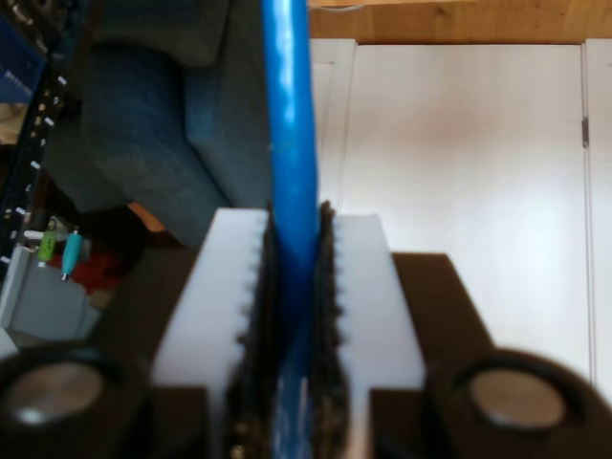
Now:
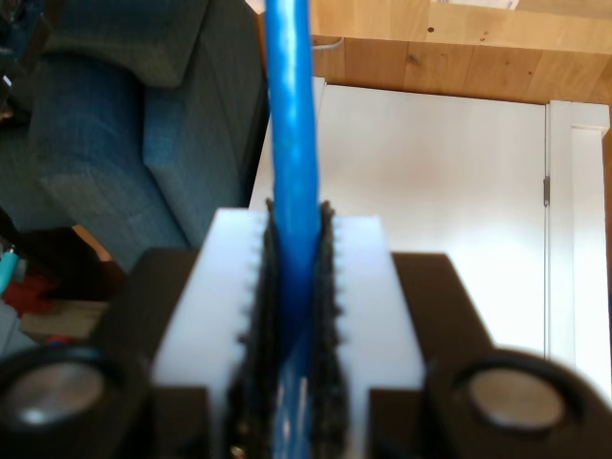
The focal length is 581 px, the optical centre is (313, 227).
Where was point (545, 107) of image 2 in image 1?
[580, 47]
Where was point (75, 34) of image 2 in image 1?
[114, 25]
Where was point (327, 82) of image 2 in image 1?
[358, 43]
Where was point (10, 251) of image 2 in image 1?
[75, 232]
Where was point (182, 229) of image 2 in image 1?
[228, 199]
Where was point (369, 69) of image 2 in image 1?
[398, 26]
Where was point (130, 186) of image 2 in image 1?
[177, 163]
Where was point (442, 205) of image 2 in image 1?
[479, 155]
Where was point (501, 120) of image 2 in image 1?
[536, 65]
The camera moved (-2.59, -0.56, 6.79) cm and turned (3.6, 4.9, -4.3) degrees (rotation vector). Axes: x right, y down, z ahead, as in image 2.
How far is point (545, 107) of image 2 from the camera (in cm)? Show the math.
In image 1: (580, 47)
Lens distortion: small
With the camera's turn undone = (580, 47) rotated by (-3.6, -4.9, 4.3) degrees = (529, 109)
Disparity in x = 529 − 545 = -16 px
Pixels from centre = 529 − 313 = 216 px
Depth = (focal length × move right − pixels from centre × move ahead) ÷ disparity = (581 × (-2.59) − 216 × 6.79) ÷ (-16) = (-1504.79 − 1466.64) ÷ (-16) = -2971.43 ÷ (-16) = 185.7 cm
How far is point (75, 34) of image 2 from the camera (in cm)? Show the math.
In image 1: (114, 25)
Lens distortion: small
With the camera's turn undone = (114, 25) rotated by (-3.6, -4.9, 4.3) degrees = (76, 43)
Disparity in y = 43 − 34 = 9 px, too small to triangulate
Depth by eye ≈ 102.4 cm
